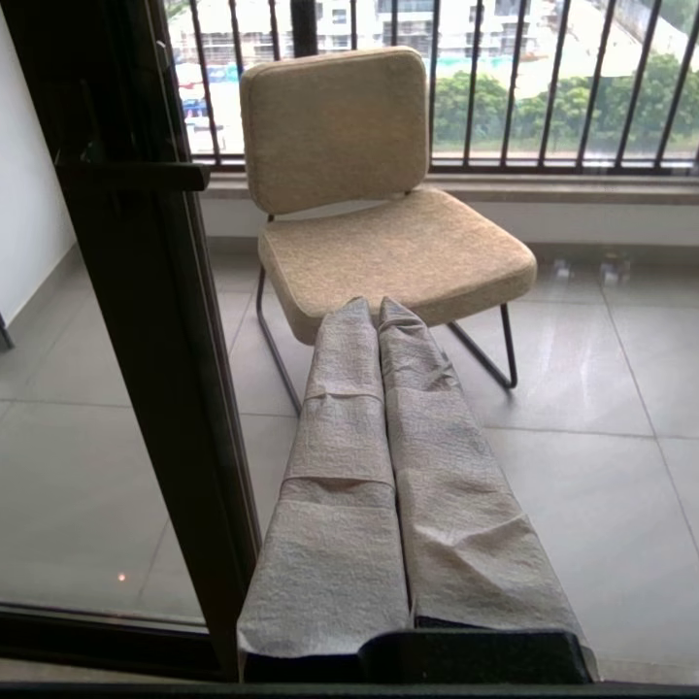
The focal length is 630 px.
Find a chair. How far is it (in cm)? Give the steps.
Position in the image: (378, 215)
Edges: (259, 242), (479, 212)
Apparent size = √((479 − 259)² + (242 − 212)²) = 222 px
Real size ≈ 58.7 cm
Depth = focal length × real size / apparent size = 630 × 58.7 / 222 = 166.6 cm
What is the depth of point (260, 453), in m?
1.566
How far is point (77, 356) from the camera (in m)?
1.876
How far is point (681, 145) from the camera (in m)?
1.941
